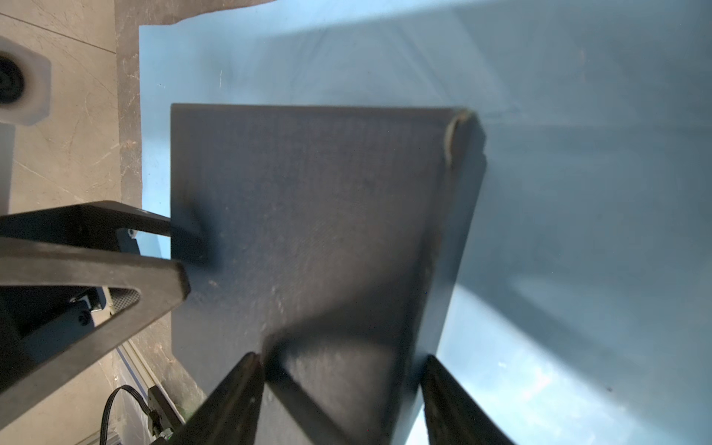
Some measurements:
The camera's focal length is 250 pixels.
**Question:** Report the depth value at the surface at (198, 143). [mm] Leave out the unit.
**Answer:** 108

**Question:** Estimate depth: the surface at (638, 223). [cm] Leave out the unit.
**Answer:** 9

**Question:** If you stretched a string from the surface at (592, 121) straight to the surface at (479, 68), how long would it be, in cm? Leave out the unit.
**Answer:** 5

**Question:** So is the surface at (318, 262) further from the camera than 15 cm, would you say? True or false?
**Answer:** False

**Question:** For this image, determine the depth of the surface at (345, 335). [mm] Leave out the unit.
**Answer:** 73

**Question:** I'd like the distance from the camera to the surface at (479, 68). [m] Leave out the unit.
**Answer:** 0.11

